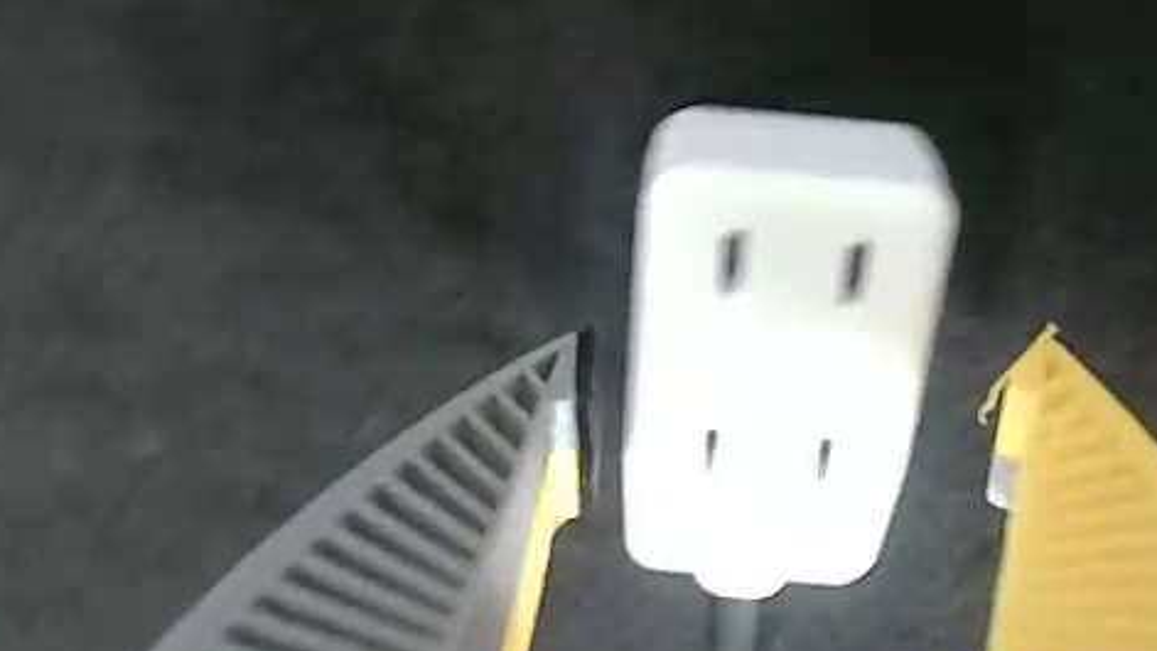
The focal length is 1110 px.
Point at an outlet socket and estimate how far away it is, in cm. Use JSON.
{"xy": [794, 241], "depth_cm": 11.0}
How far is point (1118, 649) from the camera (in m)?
0.083
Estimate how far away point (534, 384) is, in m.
0.116
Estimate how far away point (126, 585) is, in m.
0.162
